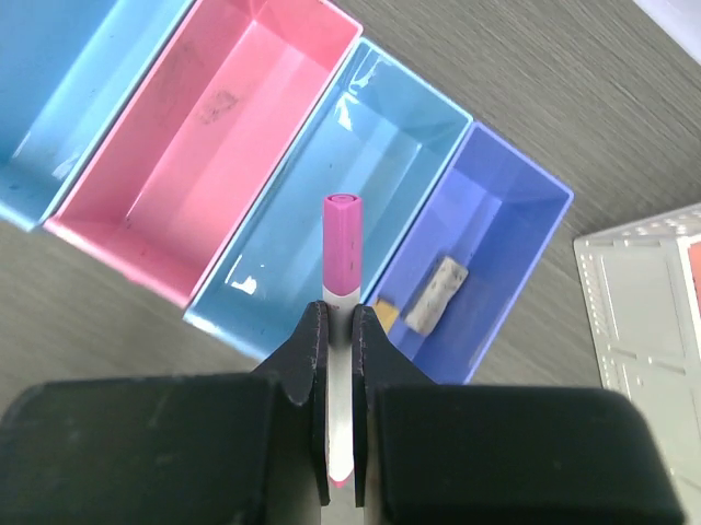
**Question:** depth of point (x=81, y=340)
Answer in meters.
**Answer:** 0.270 m.

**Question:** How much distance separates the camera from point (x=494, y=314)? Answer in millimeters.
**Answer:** 246 mm.

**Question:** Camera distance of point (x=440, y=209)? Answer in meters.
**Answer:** 0.301 m.

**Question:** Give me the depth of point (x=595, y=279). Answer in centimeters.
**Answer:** 31.1 cm.

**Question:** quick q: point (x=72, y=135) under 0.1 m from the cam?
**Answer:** No.

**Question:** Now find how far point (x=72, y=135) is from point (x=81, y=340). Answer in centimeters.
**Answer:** 12.8 cm.

